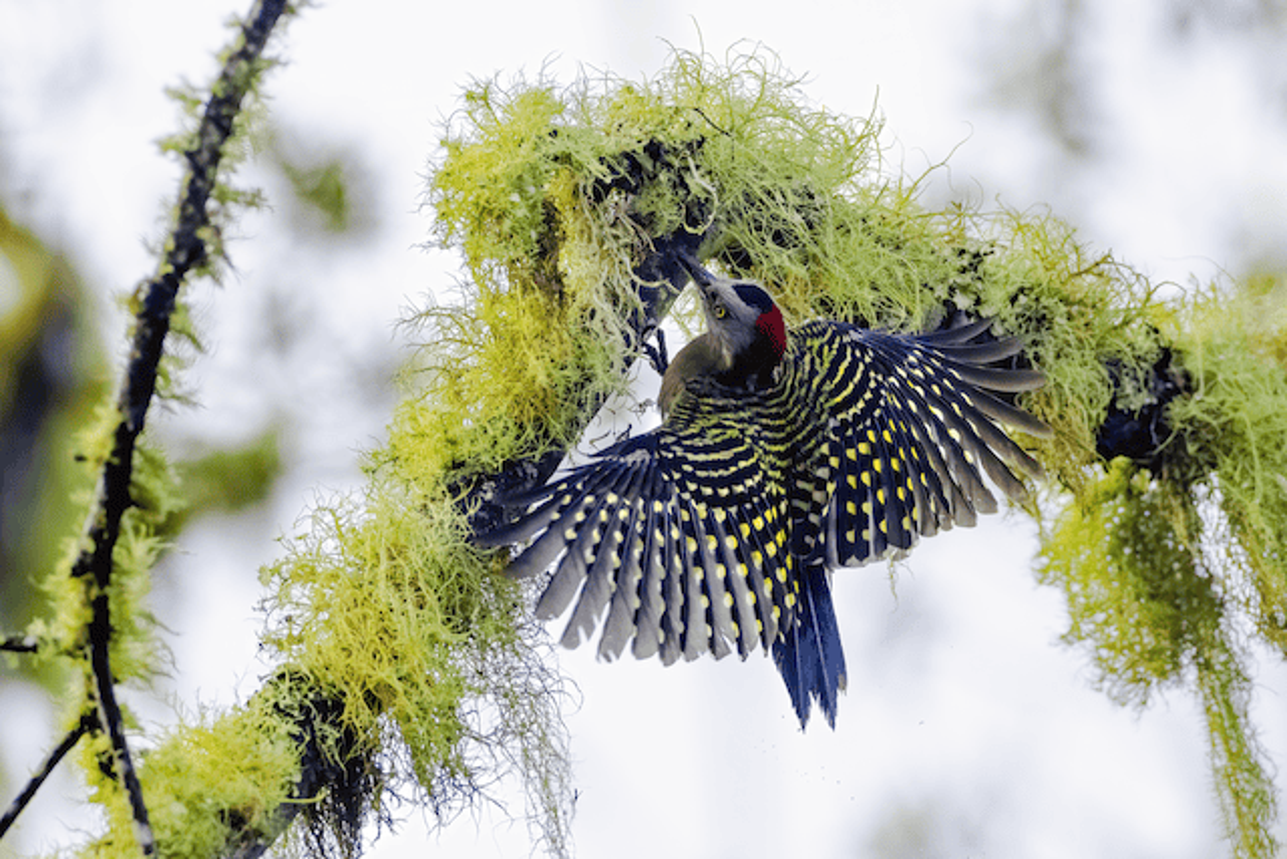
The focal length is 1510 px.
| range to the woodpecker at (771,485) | 27.8 in |
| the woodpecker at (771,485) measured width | 10.2 in |
